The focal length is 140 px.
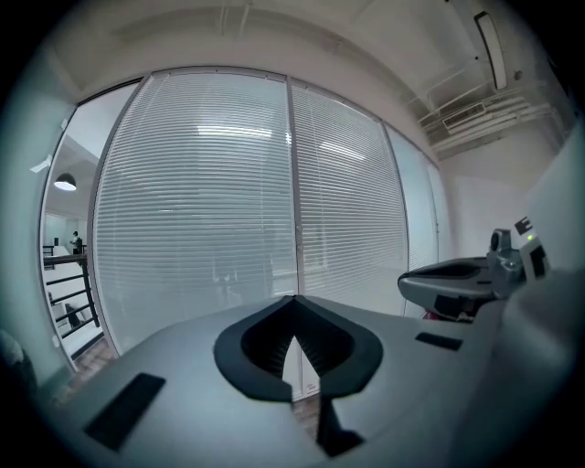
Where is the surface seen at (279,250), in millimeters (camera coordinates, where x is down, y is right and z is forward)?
(88, -70, 642)

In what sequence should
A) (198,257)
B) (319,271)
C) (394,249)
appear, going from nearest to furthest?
(198,257) → (319,271) → (394,249)

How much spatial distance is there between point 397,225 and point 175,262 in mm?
1474

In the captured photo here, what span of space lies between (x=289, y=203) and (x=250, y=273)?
380mm

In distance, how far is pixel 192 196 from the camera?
1.682 feet

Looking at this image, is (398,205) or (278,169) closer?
(278,169)

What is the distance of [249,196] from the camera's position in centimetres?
60.5

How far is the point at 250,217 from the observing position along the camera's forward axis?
60.5 centimetres

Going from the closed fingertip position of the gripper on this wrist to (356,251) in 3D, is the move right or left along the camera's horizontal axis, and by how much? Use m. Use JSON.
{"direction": "right", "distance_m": 0.383}

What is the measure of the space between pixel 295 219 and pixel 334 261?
0.324 m

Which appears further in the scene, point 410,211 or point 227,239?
point 410,211

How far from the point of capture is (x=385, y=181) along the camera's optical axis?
3.199ft

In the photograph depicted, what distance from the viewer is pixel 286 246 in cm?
65.5

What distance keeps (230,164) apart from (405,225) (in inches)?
55.23

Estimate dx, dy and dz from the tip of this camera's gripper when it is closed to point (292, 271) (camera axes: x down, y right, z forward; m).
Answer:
(0.136, -0.018, 0.546)

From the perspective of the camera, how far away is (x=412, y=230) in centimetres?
104.9

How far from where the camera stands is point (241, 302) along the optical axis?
56.3 centimetres

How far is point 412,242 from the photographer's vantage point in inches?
40.89

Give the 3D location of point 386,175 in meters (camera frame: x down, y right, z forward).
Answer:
(-0.484, 0.777, 0.990)

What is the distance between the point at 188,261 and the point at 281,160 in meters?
0.654

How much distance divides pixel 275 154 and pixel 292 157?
8.9 centimetres

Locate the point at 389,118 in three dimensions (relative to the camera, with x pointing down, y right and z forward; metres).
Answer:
(-1.375, 1.153, 1.173)

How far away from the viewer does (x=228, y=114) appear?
0.569 m

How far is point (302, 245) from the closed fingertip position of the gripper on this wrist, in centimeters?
55.8

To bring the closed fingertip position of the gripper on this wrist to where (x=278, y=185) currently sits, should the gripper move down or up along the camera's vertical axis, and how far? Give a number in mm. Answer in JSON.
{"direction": "up", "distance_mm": 286}

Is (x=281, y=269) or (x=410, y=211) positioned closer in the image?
(x=281, y=269)

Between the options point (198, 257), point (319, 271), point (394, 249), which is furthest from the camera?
point (394, 249)
